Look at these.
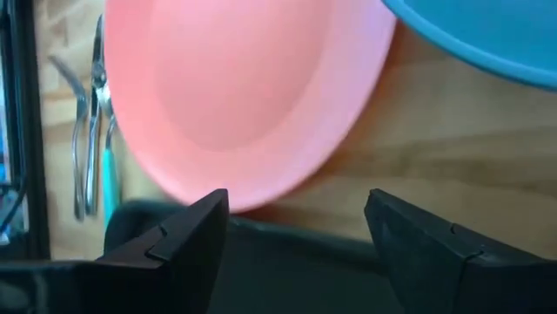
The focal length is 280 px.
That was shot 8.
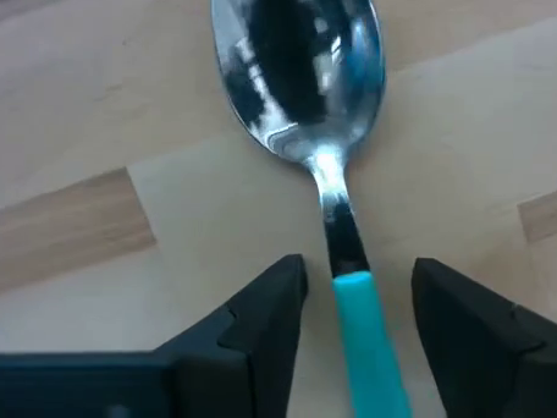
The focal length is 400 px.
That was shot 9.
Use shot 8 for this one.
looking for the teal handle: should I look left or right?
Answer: left
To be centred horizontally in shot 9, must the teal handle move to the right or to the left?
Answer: left
